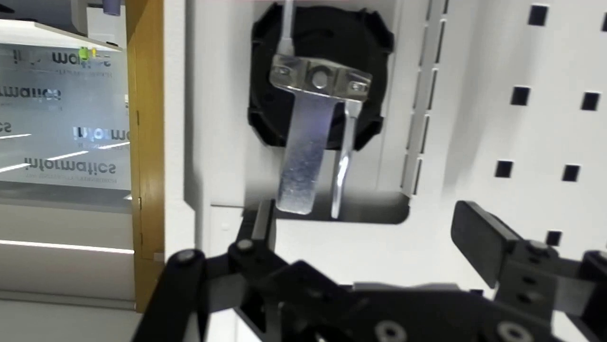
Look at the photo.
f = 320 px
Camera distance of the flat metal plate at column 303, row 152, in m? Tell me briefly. 0.17m, roughly.
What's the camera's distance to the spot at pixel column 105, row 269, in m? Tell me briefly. About 2.72m from the camera.
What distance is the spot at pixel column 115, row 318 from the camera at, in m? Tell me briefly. Roughly 2.64m.
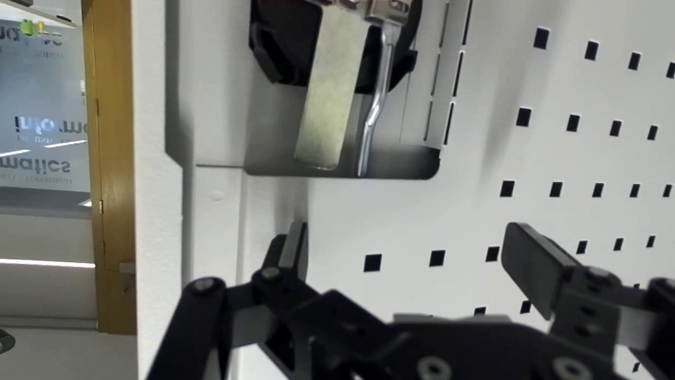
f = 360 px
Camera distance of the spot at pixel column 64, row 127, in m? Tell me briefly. 2.41m, roughly.
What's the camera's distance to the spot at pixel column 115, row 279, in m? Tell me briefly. About 2.50m from the camera.
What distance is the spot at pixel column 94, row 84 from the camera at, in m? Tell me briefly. Roughly 2.27m.
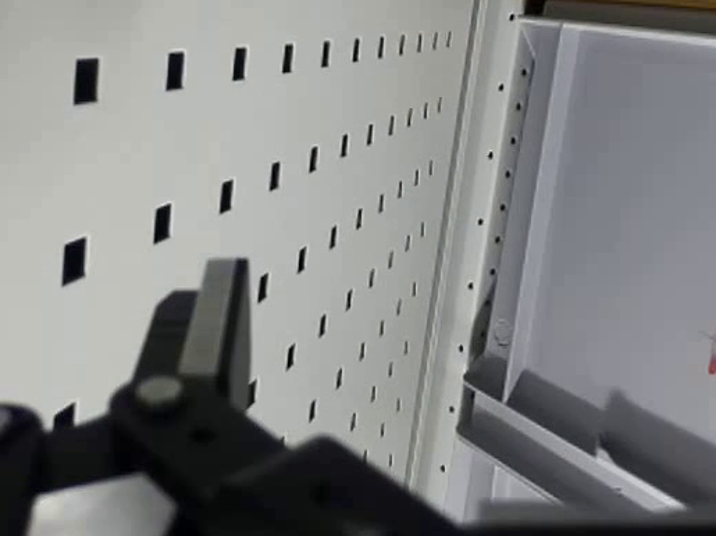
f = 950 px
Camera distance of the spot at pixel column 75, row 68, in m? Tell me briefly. 0.19m, roughly.
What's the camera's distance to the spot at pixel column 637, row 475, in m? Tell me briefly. About 0.59m from the camera.
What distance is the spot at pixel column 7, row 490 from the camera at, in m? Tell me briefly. Roughly 0.10m.
